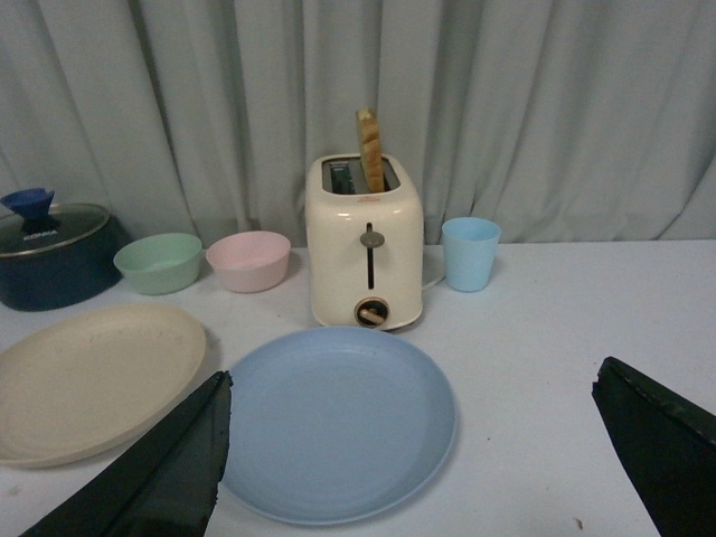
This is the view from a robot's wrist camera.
[request] in the picture how much farther away the point at (213, 82) is than the blue plate near (337, 420)
Tell me briefly.
[reply] by 15.4 cm
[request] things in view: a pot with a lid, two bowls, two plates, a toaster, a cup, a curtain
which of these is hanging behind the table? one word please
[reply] curtain
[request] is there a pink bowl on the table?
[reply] yes, there's a pink bowl on the table.
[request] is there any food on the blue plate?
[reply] no, the blue plate is empty.
